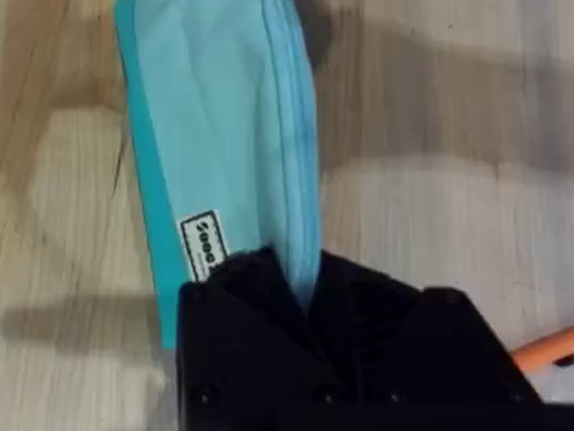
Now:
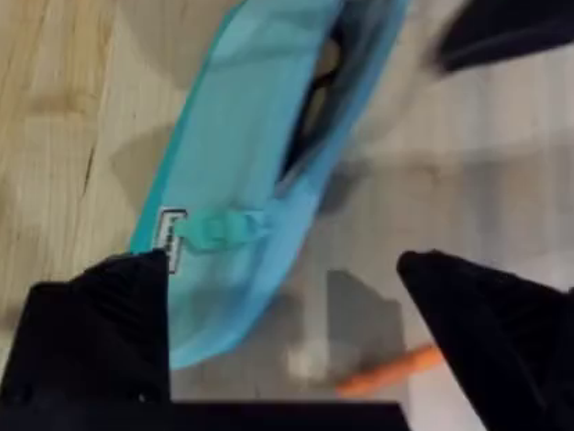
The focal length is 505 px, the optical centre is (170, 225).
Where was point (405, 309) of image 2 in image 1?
hidden
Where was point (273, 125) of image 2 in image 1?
moved
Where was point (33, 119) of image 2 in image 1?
[59, 114]
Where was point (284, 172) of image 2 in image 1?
moved
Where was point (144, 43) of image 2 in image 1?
hidden
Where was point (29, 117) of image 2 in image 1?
[54, 111]
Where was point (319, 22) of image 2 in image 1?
moved
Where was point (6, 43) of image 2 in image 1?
[28, 34]
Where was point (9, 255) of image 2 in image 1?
[34, 259]
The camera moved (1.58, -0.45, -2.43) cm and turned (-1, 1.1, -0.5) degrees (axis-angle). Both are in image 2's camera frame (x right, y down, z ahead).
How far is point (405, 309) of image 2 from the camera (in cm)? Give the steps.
In image 1: hidden, so can't triangulate
Depth ≈ 28.9 cm
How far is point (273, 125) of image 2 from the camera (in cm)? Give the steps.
In image 1: it moved, so can't triangulate
Depth ≈ 21.4 cm
